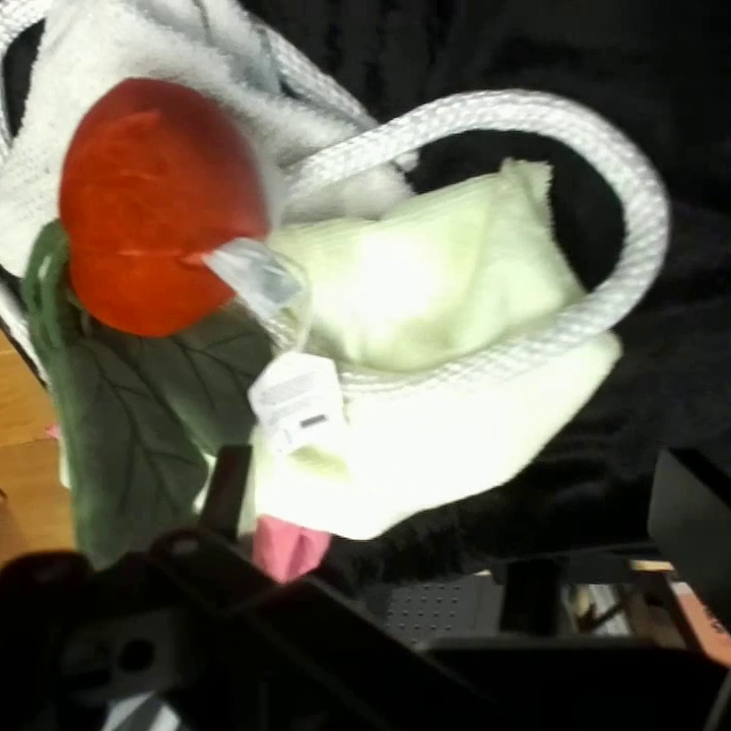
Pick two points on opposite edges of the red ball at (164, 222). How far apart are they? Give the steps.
True size ≈ 7.7 cm
Edge pixels: (142, 79), (181, 329)
Apparent size = √((181 - 142)² + (329 - 79)²) = 253 px
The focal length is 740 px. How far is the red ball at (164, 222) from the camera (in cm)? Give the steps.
Depth = focal length · true size / apparent size = 740 · 7.7 / 253 = 22.5 cm
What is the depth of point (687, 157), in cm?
26.5
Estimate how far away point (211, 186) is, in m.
0.218
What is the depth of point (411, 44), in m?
0.271
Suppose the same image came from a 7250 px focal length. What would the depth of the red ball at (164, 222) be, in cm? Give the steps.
Depth = focal length · true size / apparent size = 7250 · 7.7 / 253 = 220.7 cm
